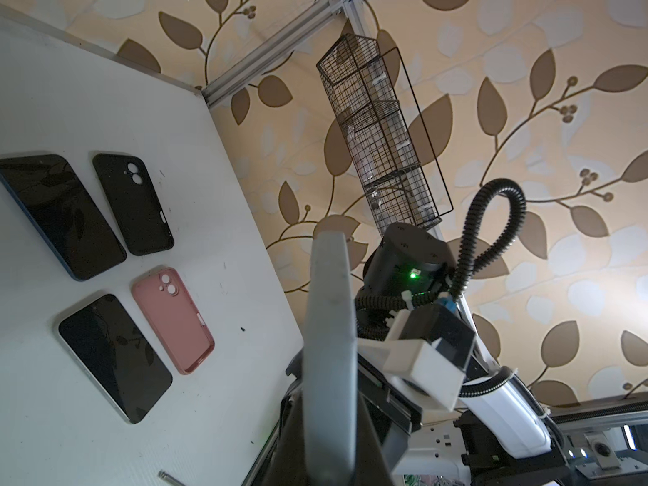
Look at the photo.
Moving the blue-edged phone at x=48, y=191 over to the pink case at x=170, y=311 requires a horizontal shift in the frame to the right.
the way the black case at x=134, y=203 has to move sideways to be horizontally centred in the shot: right.
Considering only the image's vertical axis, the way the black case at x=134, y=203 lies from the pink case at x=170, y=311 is up.
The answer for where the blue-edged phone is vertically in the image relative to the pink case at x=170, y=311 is up.
